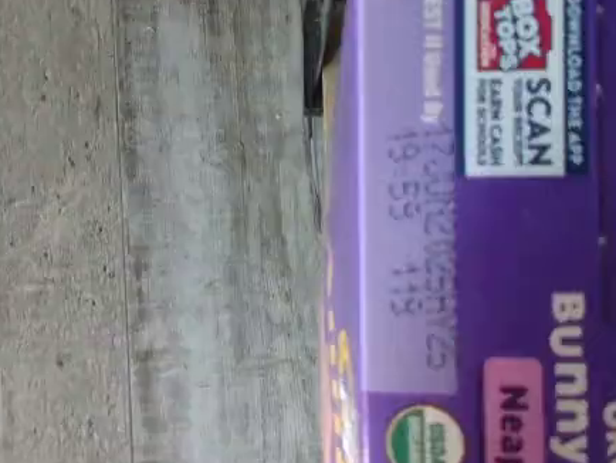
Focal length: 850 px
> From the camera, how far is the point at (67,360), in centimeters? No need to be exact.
38 centimeters
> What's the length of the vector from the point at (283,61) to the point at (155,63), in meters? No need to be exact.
0.06 meters
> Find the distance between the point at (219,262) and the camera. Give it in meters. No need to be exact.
0.39 meters
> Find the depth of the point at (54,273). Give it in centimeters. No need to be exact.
38 centimeters
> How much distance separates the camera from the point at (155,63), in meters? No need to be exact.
0.39 meters
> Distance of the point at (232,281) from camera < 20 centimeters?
No
